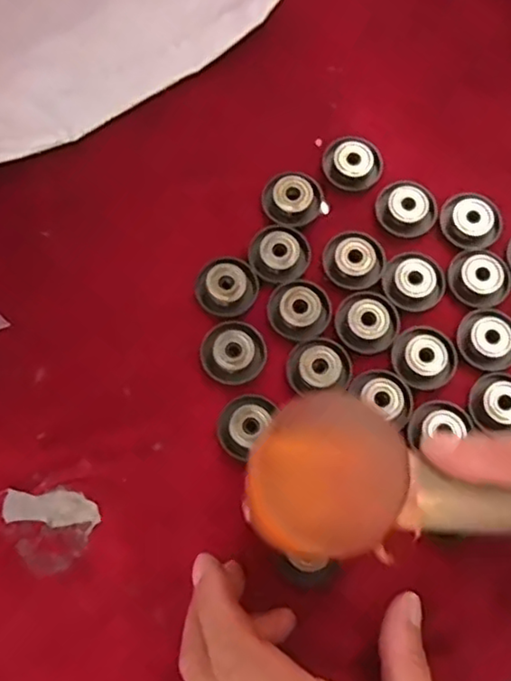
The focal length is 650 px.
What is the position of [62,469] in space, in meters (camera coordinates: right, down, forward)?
(-0.096, 0.064, 0.323)

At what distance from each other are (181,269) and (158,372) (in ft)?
0.191

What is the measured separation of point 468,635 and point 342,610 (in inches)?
2.31

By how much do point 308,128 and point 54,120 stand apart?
144 mm

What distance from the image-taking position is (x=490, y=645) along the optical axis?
0.941ft

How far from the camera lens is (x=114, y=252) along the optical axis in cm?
35.3

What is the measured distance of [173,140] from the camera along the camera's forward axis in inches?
14.73

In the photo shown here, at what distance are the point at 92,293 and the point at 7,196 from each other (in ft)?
0.236

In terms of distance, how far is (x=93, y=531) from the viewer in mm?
313

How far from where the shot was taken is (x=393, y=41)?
0.393 m

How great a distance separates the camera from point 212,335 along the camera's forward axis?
33.9cm

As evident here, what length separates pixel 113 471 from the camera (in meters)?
0.322

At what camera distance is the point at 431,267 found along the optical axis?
351 millimetres

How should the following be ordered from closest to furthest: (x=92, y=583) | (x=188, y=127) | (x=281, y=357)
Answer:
(x=92, y=583)
(x=281, y=357)
(x=188, y=127)

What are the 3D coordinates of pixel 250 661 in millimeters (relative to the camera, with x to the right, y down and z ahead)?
(-2, 119, 236)

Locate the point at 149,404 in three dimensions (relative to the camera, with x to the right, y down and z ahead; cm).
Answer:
(-5.4, 3.3, 33.1)

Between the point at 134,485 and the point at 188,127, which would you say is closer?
the point at 134,485

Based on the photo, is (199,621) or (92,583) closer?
(199,621)

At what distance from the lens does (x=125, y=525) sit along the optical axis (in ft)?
1.032

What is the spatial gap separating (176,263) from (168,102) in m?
0.099

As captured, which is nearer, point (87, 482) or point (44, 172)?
point (87, 482)

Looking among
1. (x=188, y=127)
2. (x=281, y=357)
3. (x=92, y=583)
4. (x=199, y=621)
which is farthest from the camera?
(x=188, y=127)

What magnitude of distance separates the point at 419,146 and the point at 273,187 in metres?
0.090
